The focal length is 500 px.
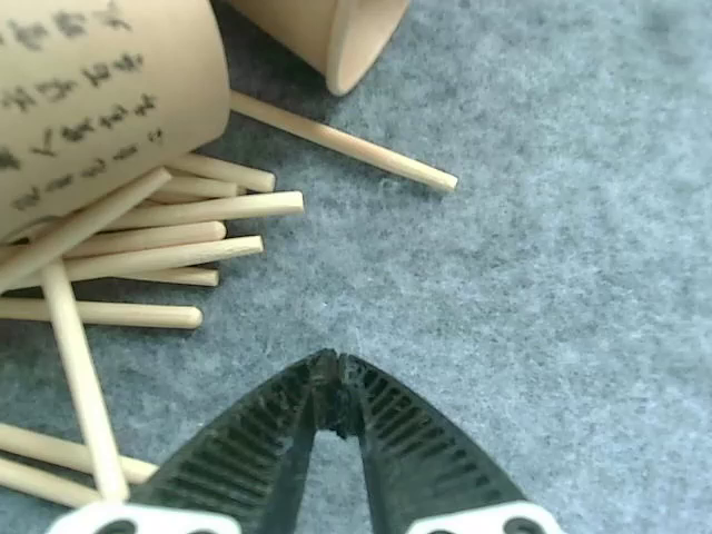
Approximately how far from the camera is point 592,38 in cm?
15.7

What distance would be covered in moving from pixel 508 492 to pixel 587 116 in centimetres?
11.7

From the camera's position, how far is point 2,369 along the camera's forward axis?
0.438 feet

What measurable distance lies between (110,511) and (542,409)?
10.8 centimetres

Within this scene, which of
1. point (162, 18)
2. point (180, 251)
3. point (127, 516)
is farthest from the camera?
point (180, 251)

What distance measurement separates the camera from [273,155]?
0.146 meters

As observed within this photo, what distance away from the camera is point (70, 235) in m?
0.117

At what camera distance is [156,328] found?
0.137 metres

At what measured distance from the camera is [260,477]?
0.086 meters

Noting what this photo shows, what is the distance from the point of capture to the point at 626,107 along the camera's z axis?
15.4cm

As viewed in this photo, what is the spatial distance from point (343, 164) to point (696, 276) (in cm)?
10.8

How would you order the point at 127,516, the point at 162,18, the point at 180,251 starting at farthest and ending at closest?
the point at 180,251, the point at 162,18, the point at 127,516

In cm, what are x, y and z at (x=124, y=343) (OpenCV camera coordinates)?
(-6.6, 2.0, 13.6)

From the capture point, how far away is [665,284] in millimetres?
145

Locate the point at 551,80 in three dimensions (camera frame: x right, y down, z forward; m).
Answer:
(0.056, -0.057, 0.154)

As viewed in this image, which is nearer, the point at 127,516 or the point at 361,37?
the point at 127,516

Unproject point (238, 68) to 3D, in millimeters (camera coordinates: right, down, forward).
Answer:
(-39, -60, 150)

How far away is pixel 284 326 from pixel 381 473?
6.1cm

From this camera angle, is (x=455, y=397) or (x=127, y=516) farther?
(x=455, y=397)

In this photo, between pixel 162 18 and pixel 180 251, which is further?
pixel 180 251

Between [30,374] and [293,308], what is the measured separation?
0.071 m

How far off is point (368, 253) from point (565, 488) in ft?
0.272

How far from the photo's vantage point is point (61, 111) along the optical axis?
86 millimetres
